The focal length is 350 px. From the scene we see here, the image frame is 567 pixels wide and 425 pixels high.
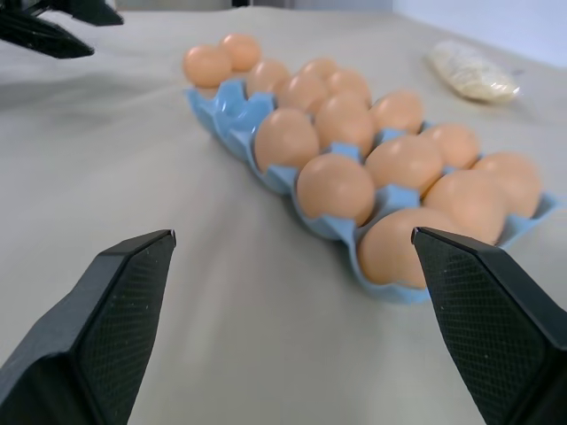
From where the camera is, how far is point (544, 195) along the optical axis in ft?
0.706

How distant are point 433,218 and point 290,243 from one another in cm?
7.9

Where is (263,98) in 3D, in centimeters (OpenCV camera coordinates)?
(-1.1, -8.7, 27.1)

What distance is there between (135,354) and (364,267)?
12.4 cm

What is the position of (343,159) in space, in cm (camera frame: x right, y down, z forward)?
(3.6, -2.9, 19.5)

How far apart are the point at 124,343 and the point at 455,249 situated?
75 millimetres

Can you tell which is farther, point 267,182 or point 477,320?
point 267,182

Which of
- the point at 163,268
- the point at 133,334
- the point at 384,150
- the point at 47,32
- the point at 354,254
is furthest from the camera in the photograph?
the point at 47,32

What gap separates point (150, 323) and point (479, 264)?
0.074 meters

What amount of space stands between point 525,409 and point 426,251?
44mm

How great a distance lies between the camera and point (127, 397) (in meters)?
0.070

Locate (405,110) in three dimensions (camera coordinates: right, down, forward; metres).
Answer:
(0.096, -0.076, 0.263)

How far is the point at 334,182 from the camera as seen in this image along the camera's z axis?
18.4 cm

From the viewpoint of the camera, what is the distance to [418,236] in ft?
0.336

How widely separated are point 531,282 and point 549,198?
193 mm

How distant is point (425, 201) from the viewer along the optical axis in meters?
0.200

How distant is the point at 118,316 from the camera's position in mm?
66

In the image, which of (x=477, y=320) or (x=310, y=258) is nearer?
(x=477, y=320)

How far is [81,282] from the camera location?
0.066m

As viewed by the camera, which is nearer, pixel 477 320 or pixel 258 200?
pixel 477 320

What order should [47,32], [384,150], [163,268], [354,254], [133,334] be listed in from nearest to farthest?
[133,334] < [163,268] < [354,254] < [384,150] < [47,32]

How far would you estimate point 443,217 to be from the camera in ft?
0.573

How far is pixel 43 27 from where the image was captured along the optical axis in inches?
10.82
